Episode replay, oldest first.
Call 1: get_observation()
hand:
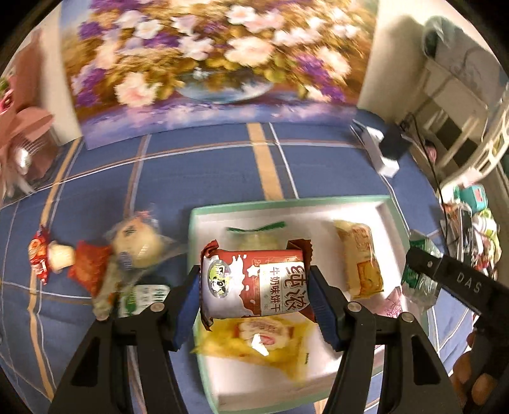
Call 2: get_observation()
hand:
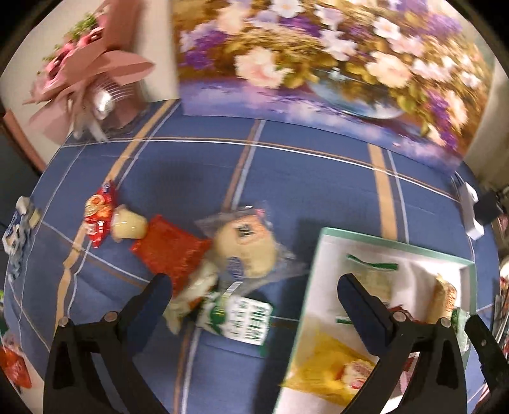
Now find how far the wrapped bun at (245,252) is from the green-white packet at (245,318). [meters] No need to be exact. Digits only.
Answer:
0.06
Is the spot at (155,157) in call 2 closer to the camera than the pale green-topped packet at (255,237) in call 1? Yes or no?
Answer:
No
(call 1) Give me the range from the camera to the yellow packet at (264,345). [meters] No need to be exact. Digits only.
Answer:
0.14
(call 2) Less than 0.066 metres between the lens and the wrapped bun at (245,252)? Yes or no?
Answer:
No
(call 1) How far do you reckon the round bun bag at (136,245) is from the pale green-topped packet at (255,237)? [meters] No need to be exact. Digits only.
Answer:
0.12
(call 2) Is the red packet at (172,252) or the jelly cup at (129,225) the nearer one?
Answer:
red packet
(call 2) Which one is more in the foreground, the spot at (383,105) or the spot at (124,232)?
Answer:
spot at (124,232)
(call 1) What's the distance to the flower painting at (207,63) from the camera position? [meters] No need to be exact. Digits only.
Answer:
0.24
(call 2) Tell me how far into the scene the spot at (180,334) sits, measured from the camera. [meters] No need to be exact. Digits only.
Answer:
0.17
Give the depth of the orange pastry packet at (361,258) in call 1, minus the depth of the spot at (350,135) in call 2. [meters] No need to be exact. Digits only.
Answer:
-0.09
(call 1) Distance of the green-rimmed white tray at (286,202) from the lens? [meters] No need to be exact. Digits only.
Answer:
0.24
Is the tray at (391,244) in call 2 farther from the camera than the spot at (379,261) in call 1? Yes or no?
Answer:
No
